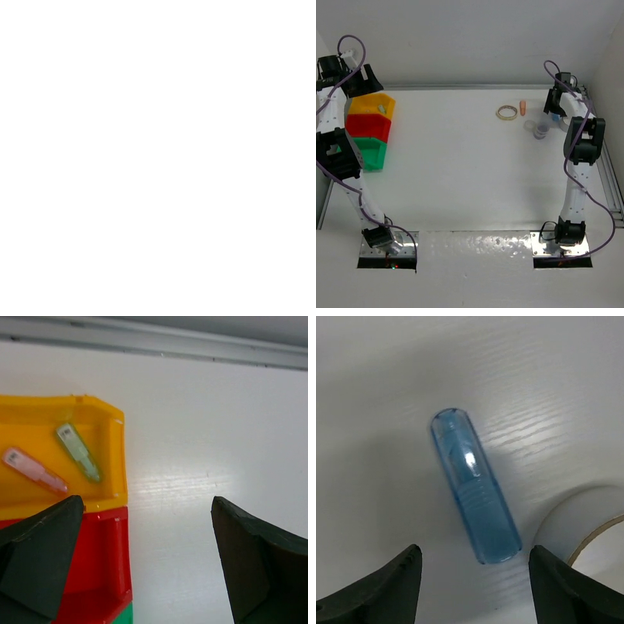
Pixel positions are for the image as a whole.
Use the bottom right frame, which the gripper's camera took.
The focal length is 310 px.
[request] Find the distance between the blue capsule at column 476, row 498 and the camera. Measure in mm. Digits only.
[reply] 165
